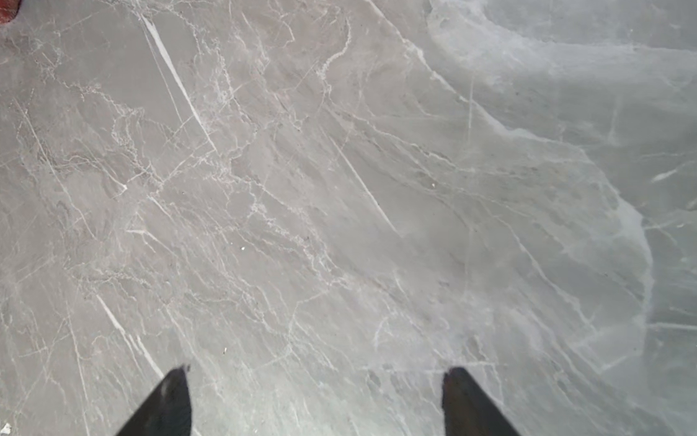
[request] Can you tell how far the point at 118,376 is from the camera?
[reply] Roughly 25.2 centimetres
[request] Checking: how far is the point at 15,292 from my camera right now?
[reply] Roughly 27.9 centimetres
[request] Let me check the distance from the point at 632,258 to the point at 336,427.
[reply] Roughly 15.7 centimetres
[request] Estimate how far from the lens the point at 632,258 is.
[reply] Roughly 20.7 centimetres
[request] From this vantage point, how far off is the point at 162,356?
[reply] Roughly 24.7 centimetres
